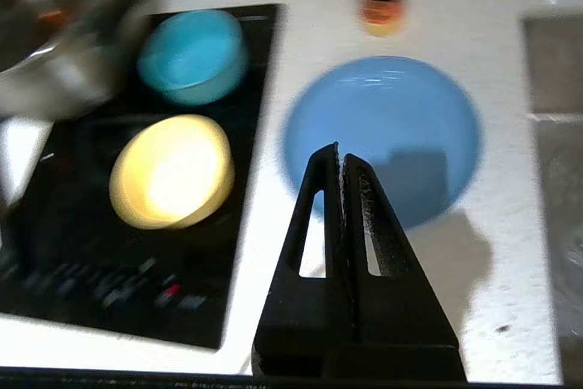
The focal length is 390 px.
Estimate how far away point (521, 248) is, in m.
0.348
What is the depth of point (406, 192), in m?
0.388
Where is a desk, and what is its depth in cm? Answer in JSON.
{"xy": [514, 268], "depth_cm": 34.4}
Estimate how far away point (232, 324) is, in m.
0.379
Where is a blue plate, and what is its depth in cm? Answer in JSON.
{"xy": [382, 118], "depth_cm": 42.3}
